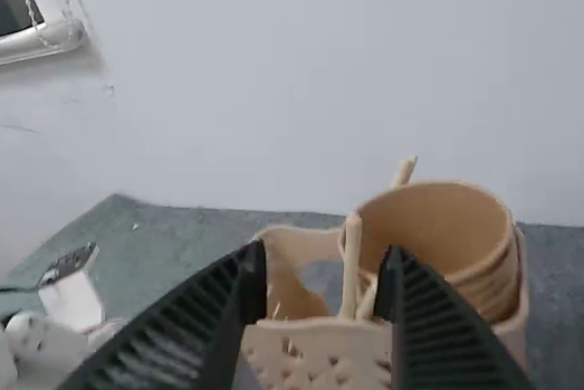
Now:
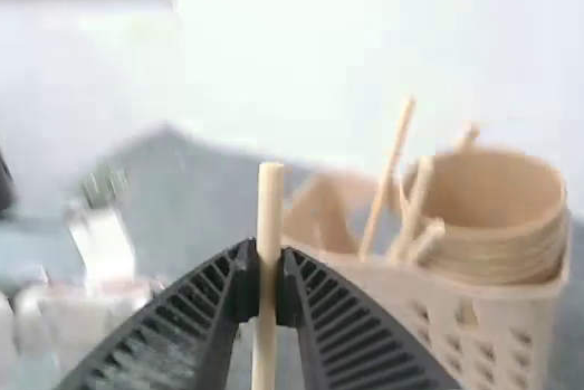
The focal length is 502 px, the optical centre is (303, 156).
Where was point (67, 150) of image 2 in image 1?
[20, 233]
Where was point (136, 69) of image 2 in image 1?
[77, 140]
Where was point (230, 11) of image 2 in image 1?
[161, 68]
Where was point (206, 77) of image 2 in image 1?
[149, 137]
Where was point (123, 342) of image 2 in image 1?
on the gripper
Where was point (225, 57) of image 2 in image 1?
[164, 114]
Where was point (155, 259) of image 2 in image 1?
hidden
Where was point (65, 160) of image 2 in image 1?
[20, 243]
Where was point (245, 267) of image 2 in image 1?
on the gripper
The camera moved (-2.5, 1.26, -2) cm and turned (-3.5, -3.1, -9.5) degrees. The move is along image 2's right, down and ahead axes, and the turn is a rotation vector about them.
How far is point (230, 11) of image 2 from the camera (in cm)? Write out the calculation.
Same point in image 1: (161, 68)
Lens distortion: small
Corrected for the turn = (161, 68) rotated by (3.5, 3.1, 9.5) degrees = (207, 17)
Disparity in x = 207 - 230 = -23 px
Pixels from centre = 207 - 303 = -96 px
Depth = (focal length × move right - pixels from centre × move ahead) / disparity = (502 × (-2.5) - (-96) × (-2)) / (-23) = (-1255 - 192) / (-23) = -1447 / (-23) = 62.9 cm
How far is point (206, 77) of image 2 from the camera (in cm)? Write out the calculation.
Same point in image 1: (149, 137)
Lens distortion: small
Corrected for the turn = (149, 137) rotated by (3.5, 3.1, 9.5) degrees = (185, 84)
Disparity in x = 185 - 206 = -21 px
Pixels from centre = 185 - 303 = -118 px
Depth = (focal length × move right - pixels from centre × move ahead) / disparity = (502 × (-2.5) - (-118) × (-2)) / (-21) = (-1255 - 236) / (-21) = -1491 / (-21) = 71.0 cm
